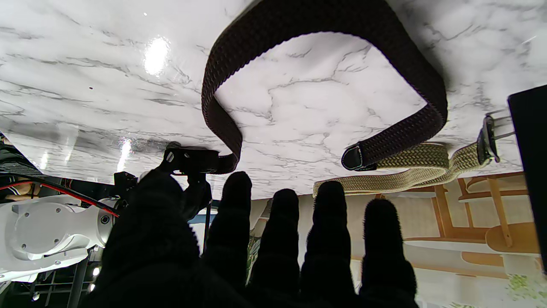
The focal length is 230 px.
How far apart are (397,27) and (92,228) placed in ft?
1.458

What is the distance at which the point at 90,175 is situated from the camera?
703mm

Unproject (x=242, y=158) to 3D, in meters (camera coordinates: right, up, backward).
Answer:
(-0.046, 0.010, -0.421)

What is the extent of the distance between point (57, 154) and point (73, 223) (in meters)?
0.240

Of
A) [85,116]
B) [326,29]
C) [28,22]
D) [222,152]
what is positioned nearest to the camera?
[326,29]

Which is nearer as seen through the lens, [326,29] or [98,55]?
[326,29]

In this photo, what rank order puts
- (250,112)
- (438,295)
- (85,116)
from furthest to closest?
1. (438,295)
2. (85,116)
3. (250,112)

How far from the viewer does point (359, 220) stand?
66.1 centimetres

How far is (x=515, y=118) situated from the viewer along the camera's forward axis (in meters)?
0.187

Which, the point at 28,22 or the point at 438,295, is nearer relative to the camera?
the point at 28,22

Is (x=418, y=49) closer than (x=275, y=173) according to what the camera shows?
Yes

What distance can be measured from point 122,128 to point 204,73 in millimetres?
206

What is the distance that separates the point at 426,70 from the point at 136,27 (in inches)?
7.89

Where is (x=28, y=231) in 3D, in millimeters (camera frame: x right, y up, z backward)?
(-344, -97, -328)

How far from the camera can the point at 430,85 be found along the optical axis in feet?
0.563

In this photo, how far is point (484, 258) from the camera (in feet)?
1.506

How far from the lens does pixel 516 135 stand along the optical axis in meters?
0.186

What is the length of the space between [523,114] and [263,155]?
30.3 cm

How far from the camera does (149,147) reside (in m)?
0.399

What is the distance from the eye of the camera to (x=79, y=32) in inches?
6.29

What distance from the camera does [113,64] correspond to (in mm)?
191

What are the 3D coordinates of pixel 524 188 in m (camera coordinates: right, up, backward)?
(0.504, -0.048, -0.450)

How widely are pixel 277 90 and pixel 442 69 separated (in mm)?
127
